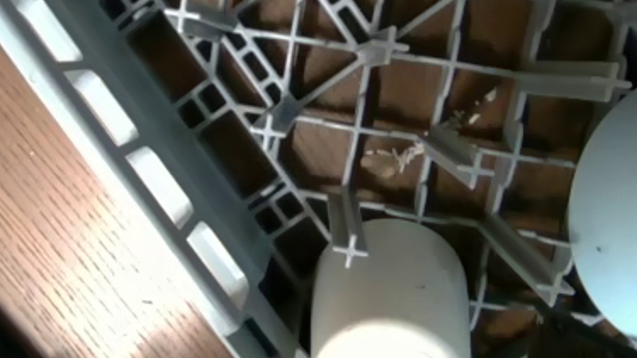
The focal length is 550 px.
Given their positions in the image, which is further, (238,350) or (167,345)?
(167,345)

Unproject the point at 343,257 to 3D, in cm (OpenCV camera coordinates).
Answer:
(1.0, 3.5, 25.0)

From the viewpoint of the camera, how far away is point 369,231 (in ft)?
0.873

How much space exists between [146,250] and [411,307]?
16.5 centimetres

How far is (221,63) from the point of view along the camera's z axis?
27.7cm

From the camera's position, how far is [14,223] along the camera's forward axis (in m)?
0.308

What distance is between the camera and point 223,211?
0.259 m

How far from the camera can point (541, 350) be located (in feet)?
0.310

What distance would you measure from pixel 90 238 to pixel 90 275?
0.023 metres

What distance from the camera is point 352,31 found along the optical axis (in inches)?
10.78

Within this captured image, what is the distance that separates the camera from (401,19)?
0.902 ft

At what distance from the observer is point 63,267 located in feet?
1.028

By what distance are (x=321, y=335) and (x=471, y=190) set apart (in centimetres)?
12.0

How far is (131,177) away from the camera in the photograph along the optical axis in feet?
0.668

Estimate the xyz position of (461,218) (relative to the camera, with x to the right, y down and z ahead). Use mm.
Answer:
(71, 19, 288)

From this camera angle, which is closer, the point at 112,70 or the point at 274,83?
the point at 112,70

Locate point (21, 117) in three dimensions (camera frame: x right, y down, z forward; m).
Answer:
(-0.169, -0.035, 0.295)

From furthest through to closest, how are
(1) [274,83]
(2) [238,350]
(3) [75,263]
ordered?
(3) [75,263] → (1) [274,83] → (2) [238,350]

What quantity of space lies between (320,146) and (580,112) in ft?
0.423

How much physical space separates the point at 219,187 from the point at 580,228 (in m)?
0.158

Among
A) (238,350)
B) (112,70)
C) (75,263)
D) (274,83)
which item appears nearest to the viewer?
(238,350)

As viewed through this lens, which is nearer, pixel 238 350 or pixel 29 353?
pixel 238 350

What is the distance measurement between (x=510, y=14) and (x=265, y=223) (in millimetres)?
160
